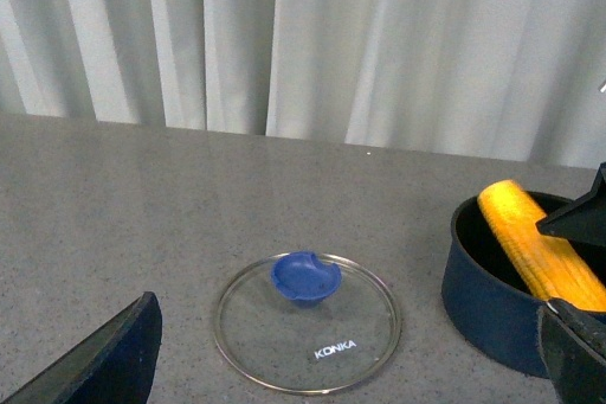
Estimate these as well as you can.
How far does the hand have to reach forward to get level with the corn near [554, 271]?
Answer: About 214 millimetres.
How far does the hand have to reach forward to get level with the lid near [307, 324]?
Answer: About 238 millimetres.
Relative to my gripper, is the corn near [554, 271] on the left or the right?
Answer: Right for the corn near [554, 271].
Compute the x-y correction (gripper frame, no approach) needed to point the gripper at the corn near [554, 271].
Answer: Shift 186 millimetres right and 152 millimetres down.
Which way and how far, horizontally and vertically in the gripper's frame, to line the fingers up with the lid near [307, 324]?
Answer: It's 4 millimetres left and 227 millimetres down in the gripper's frame.
